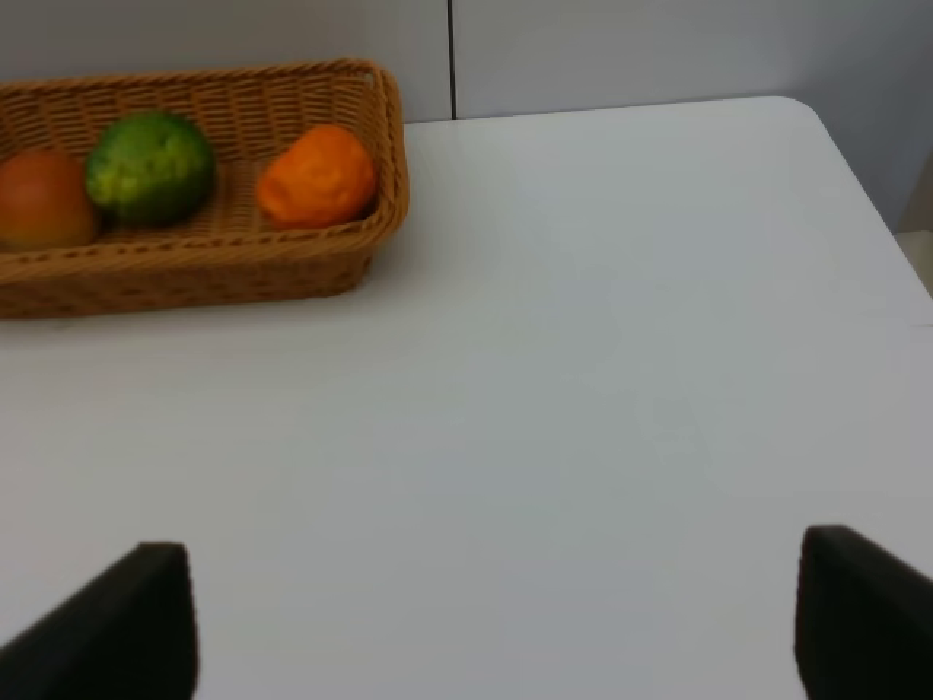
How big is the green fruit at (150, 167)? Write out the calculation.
Real span ≈ 7.2 cm
Edge pixels: (150, 111), (150, 225)
Apparent span = 225 - 111 = 114 px
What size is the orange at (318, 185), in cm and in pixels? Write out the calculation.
Real span ≈ 7.2 cm
Edge pixels: (276, 223), (363, 146)
Apparent span = √((363 - 276)² + (223 - 146)²) = 116 px
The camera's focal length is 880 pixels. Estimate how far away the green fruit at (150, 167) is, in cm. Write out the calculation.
Distance from the camera = focal length × real span / apparent span = 880 × 7.2 / 114 = 55.6 cm
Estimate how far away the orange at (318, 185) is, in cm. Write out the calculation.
Distance from the camera = focal length × real span / apparent span = 880 × 7.2 / 116 = 54.6 cm
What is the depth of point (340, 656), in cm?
39.3
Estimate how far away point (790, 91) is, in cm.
71.5
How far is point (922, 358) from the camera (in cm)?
50.9
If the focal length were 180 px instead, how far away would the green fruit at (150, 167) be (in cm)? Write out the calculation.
Distance from the camera = focal length × real span / apparent span = 180 × 7.2 / 114 = 11.4 cm
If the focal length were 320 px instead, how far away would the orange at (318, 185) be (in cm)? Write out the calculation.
Distance from the camera = focal length × real span / apparent span = 320 × 7.2 / 116 = 19.9 cm
